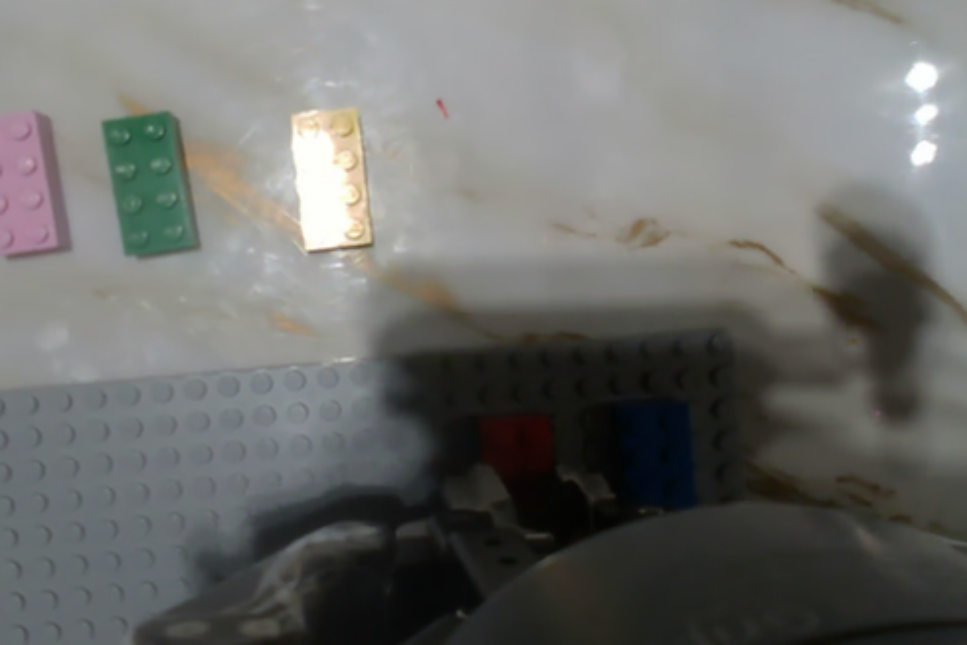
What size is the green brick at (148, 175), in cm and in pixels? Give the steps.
Actual span ≈ 3.2 cm
Opposite edges: (138, 117), (162, 251)
Span in pixels = √((162 - 138)² + (251 - 117)²) = 136 px
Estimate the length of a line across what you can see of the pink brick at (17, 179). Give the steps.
Actual span ≈ 3.2 cm
Opposite edges: (7, 116), (30, 252)
Span in pixels = √((30 - 7)² + (252 - 116)²) = 138 px
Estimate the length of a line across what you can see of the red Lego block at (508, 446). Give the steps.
Actual span ≈ 1.7 cm
Opposite edges: (482, 448), (553, 445)
Span in pixels = √((553 - 482)² + (448 - 445)²) = 71 px
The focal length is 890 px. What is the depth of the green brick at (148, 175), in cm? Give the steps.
Depth = focal length × actual span / span in pixels = 890 × 3.2 / 136 = 20.9 cm
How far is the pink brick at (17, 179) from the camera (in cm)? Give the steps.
Depth = focal length × actual span / span in pixels = 890 × 3.2 / 138 = 20.6 cm
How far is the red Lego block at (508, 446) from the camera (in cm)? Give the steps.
Depth = focal length × actual span / span in pixels = 890 × 1.7 / 71 = 21.3 cm
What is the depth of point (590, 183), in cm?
22.0
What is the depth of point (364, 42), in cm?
21.8
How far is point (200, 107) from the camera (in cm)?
21.8
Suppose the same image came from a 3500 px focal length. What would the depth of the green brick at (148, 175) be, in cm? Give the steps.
Depth = focal length × actual span / span in pixels = 3500 × 3.2 / 136 = 82.4 cm
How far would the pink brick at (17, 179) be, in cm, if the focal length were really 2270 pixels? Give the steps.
Depth = focal length × actual span / span in pixels = 2270 × 3.2 / 138 = 52.6 cm
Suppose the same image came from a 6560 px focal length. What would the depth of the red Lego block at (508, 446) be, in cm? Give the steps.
Depth = focal length × actual span / span in pixels = 6560 × 1.7 / 71 = 157.1 cm
